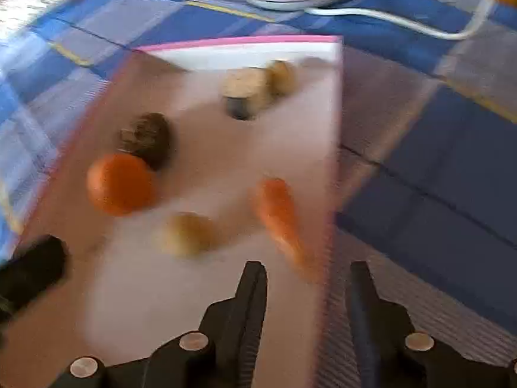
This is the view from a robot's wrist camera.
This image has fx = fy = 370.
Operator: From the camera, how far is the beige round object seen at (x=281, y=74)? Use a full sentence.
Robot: Measured from the camera, the beige round object seen at (x=281, y=74) is 258 millimeters away.
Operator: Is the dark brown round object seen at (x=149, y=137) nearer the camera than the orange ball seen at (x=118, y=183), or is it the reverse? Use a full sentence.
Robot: Of the dark brown round object seen at (x=149, y=137) and the orange ball seen at (x=118, y=183), the shallower in depth is the orange ball.
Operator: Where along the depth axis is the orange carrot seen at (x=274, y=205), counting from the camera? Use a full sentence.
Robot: The distance from the camera to the orange carrot seen at (x=274, y=205) is 186 millimeters.
